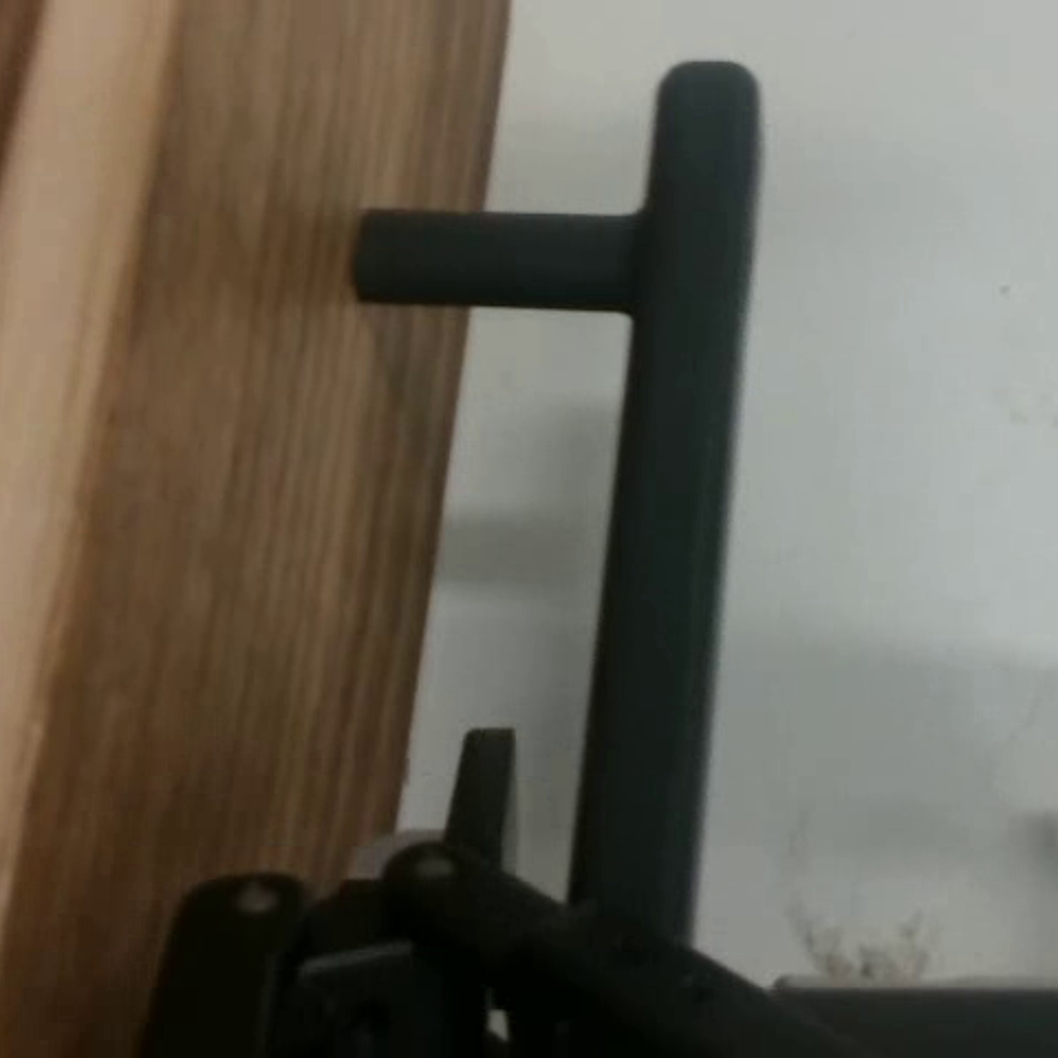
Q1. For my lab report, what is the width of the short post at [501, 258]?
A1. 0.5 inches

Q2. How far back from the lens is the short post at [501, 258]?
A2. 7.0 inches

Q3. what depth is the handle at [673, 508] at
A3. 6.1 inches

